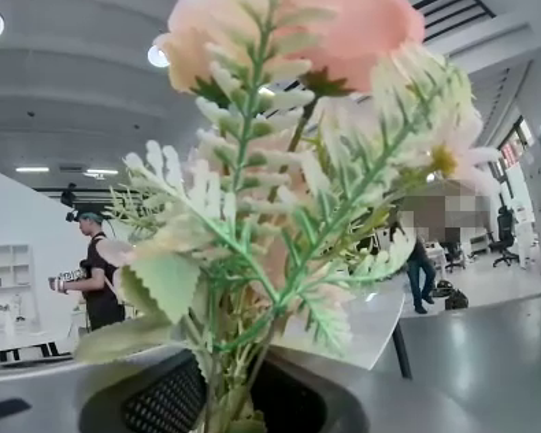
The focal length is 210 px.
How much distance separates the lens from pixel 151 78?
388.0 centimetres

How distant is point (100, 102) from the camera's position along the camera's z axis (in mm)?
3608

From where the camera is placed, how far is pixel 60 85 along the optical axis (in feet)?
8.79

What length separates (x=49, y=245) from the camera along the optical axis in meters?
1.99

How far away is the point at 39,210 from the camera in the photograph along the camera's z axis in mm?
1978

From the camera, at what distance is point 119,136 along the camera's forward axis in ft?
15.36

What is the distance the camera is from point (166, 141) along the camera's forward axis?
549.9 centimetres

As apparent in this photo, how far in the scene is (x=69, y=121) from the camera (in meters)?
3.40

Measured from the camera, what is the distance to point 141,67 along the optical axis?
11.602 feet
